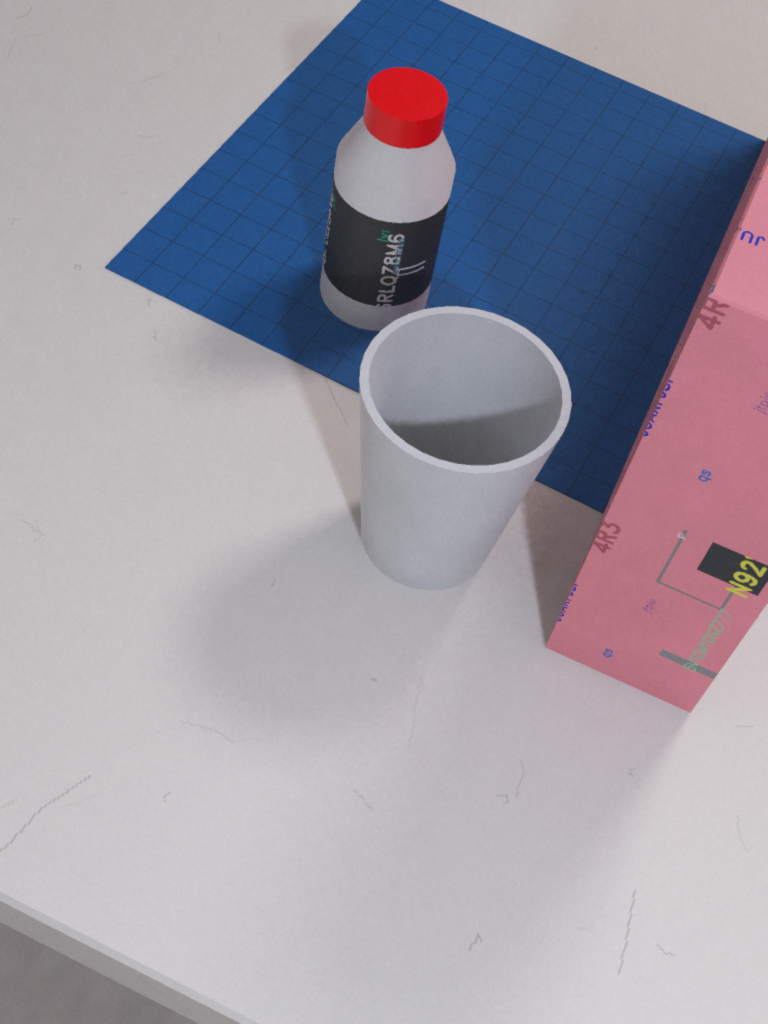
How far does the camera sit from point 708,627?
448 millimetres

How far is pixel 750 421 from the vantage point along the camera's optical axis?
1.221ft

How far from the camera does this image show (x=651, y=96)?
687 mm

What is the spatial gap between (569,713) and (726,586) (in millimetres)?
85

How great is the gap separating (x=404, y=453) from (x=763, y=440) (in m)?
0.112

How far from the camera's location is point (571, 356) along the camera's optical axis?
1.903 feet

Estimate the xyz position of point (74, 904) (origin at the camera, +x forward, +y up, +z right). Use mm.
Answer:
(425, -122, -96)

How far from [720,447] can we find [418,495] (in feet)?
0.344

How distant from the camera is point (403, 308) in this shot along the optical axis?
56.7 centimetres

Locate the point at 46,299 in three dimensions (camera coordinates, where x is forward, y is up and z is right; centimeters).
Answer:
(56.2, 8.8, -13.9)

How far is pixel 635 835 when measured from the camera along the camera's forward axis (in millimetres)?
461

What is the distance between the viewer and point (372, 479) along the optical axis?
1.519 feet

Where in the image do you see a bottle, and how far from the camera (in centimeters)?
(388,202), 51.5 centimeters

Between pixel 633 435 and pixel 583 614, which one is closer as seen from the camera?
pixel 583 614

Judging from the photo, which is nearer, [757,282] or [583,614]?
[757,282]

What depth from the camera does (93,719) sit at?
0.460 m

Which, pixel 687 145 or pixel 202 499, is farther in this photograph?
pixel 687 145

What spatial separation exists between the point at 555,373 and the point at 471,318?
3.6 centimetres
